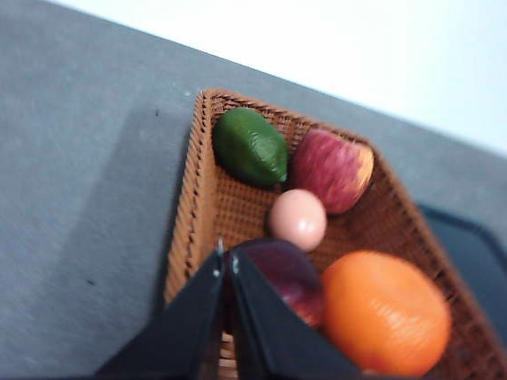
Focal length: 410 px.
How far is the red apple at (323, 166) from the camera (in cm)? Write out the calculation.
Actual size ≈ 6.8 cm
Edges: (296, 150), (364, 190)
Apparent size = √((364 − 296)² + (190 − 150)²) = 79 px
Depth = focal length × actual size / apparent size = 410 × 6.8 / 79 = 35.3 cm
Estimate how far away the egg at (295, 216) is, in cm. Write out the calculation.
Actual size ≈ 4.4 cm
Edges: (272, 205), (326, 230)
Apparent size = √((326 − 272)² + (230 − 205)²) = 60 px
Depth = focal length × actual size / apparent size = 410 × 4.4 / 60 = 30.1 cm
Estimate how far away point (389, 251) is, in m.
0.327
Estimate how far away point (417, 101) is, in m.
0.768
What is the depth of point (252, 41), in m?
0.704
